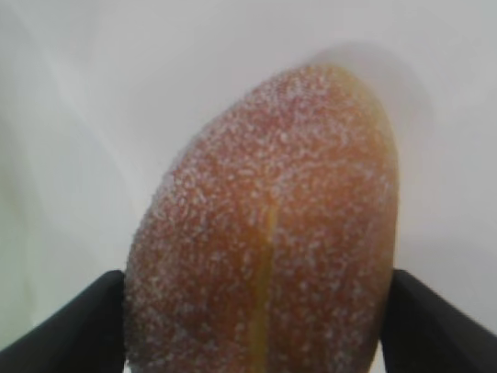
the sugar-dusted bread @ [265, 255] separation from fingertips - 0.04 m
